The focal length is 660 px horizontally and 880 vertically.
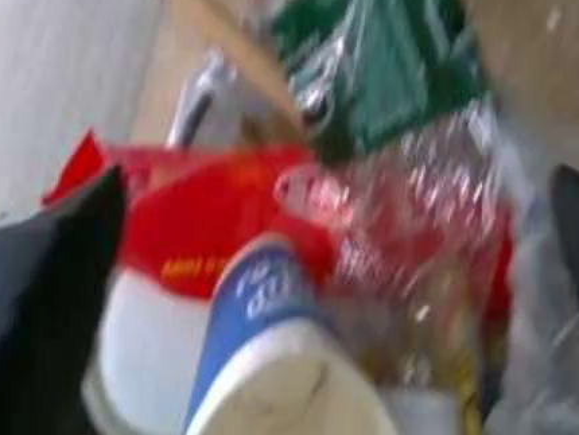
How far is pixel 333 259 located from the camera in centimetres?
23.6

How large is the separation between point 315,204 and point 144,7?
108.5 centimetres

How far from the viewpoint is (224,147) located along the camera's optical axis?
0.298 meters

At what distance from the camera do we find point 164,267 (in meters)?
0.264

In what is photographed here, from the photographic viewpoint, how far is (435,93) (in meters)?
0.204

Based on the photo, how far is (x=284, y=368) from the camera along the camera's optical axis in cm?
16.0

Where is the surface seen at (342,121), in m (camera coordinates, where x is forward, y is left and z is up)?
(0.229, -0.019, 0.025)

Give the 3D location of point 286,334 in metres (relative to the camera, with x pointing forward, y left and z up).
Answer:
(0.165, 0.001, -0.022)

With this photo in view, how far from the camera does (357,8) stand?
212 millimetres

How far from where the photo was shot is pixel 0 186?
64.39 inches

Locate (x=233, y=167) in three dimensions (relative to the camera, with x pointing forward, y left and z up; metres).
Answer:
(0.260, 0.022, 0.015)

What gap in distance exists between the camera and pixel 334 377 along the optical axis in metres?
0.165

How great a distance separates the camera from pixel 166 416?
10.44 inches
